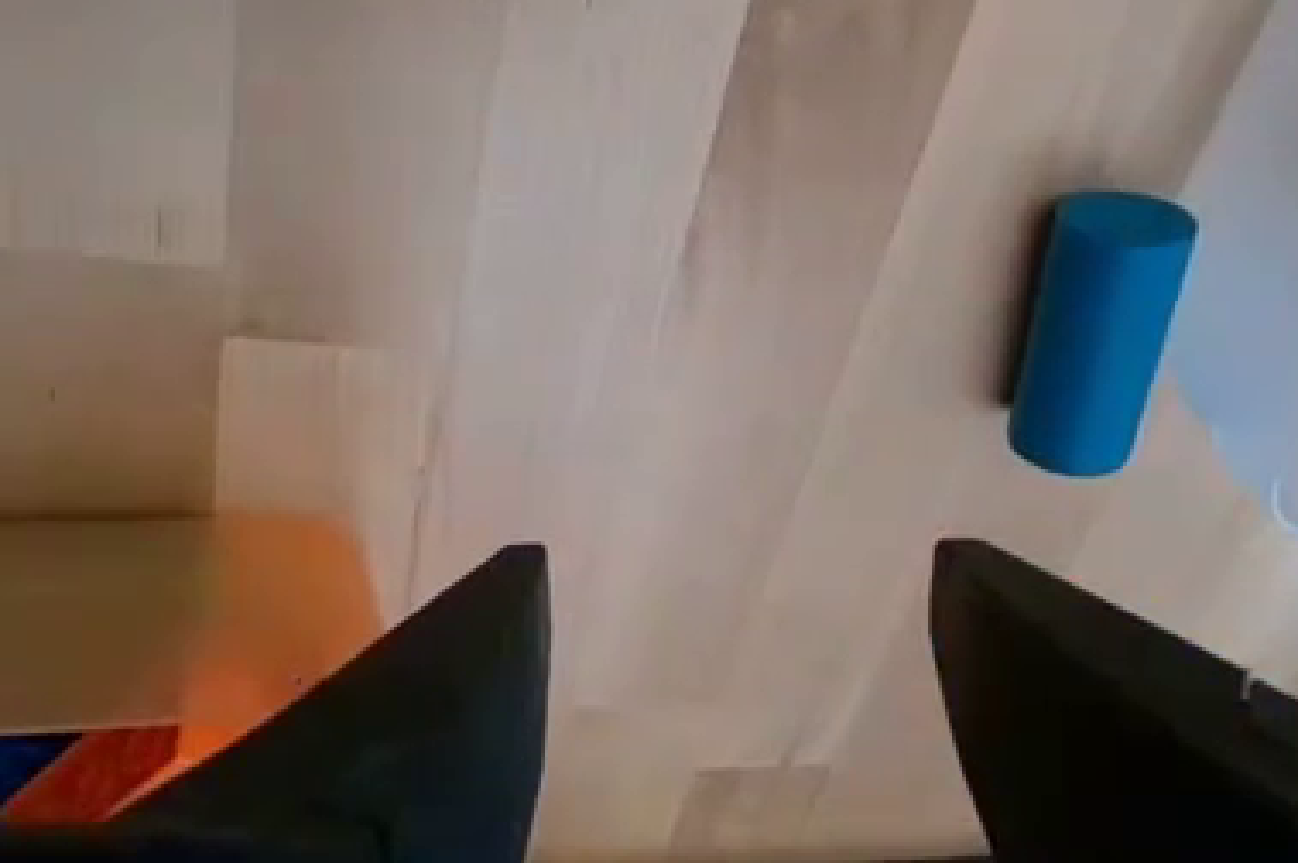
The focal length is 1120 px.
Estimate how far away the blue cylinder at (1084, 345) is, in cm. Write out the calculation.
Actual span ≈ 6.7 cm
Endpoints: (1048, 472), (1128, 192)
Apparent span = √((1128 − 1048)² + (472 − 192)²) = 291 px
Depth = focal length × actual span / apparent span = 1120 × 6.7 / 291 = 25.8 cm
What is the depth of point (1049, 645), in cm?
8.3
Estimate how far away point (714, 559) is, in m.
0.293
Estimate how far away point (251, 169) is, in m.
0.211
